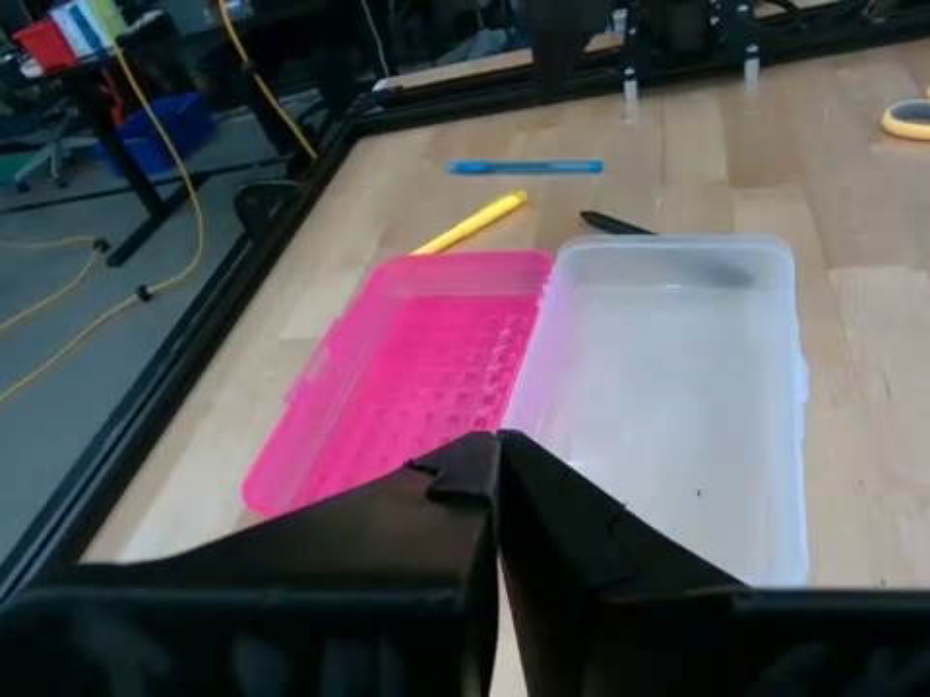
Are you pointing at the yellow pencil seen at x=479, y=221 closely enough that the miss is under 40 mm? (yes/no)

Yes.

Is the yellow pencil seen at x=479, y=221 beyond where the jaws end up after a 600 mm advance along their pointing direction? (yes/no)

No.

